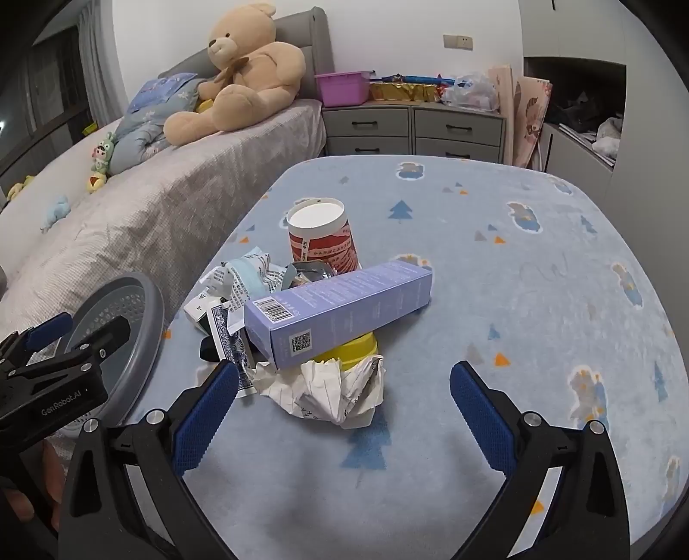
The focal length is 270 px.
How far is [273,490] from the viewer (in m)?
0.144

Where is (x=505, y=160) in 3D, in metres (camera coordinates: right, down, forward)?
(0.812, -0.647, 1.047)

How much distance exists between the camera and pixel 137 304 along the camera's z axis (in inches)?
13.23

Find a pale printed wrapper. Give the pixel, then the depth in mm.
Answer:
(250, 276), 202 mm

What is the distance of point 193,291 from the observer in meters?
0.295

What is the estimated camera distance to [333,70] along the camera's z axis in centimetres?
122.0

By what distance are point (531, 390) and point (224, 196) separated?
794 millimetres

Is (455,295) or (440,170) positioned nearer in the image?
(455,295)

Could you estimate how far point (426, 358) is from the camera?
205 mm

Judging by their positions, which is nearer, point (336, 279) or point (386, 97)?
point (336, 279)

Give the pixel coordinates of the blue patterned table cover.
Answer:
[517, 302]

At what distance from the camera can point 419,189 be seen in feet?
1.315

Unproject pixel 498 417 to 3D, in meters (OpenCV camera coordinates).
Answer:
(0.049, 0.041, 0.066)

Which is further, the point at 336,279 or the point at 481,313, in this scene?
the point at 481,313

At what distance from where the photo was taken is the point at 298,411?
154mm

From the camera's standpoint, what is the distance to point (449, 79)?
0.979 m

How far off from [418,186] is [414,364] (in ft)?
1.038

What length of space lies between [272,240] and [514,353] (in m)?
0.314

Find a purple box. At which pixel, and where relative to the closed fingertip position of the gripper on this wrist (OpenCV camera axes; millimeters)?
[345, 302], offset (-1, -28, 40)

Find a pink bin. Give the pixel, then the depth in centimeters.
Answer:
[342,88], 102.8 centimeters

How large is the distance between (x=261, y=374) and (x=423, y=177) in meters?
0.420
